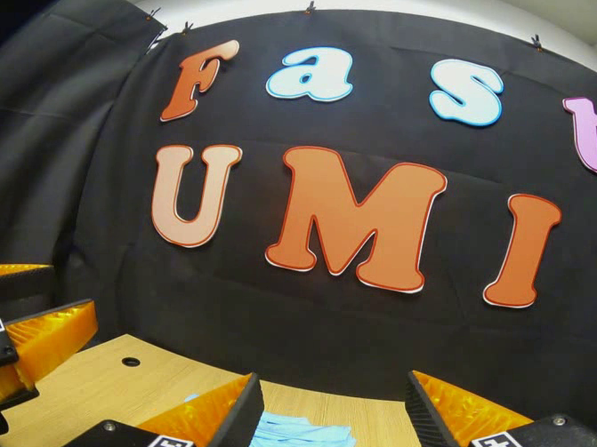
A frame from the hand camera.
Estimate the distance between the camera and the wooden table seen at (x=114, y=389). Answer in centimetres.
42.9

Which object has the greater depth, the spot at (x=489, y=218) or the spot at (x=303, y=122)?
spot at (x=303, y=122)

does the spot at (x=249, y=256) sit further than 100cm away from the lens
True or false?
false

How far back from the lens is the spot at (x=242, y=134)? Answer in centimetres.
67.0

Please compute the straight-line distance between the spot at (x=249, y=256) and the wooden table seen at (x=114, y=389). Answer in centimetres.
49.1

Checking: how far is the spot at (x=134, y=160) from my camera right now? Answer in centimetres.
73.1

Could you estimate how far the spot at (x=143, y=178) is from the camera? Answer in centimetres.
73.3

